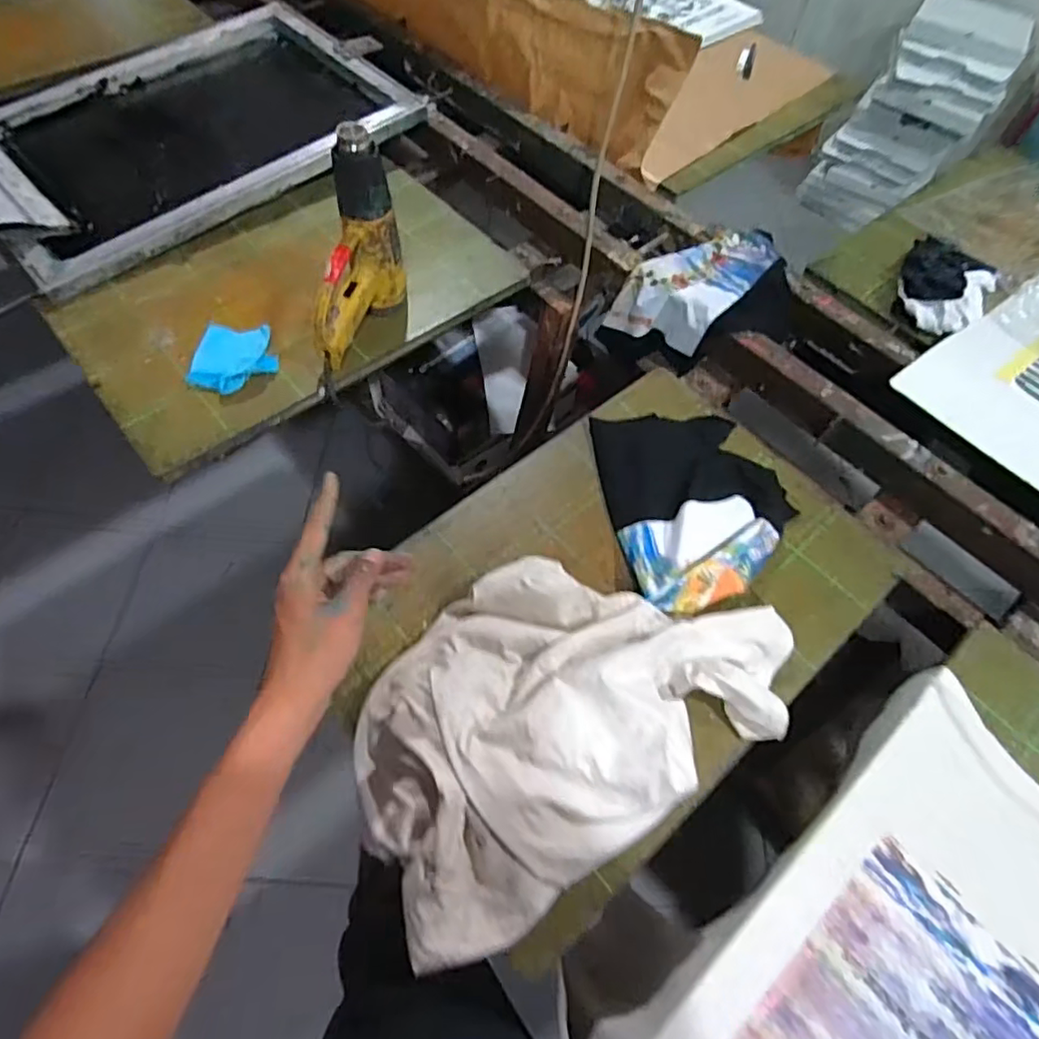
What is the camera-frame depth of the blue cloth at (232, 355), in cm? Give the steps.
Opposite edges: (188, 366), (279, 366)
Actual span parallel to the image plane ≈ 11.8 cm
Apparent span = 279 - 188 = 91 px
Focal length ≈ 620 px
Distance from the camera = focal length * actual span / apparent span = 620 * 11.8 / 91 = 80.4 cm
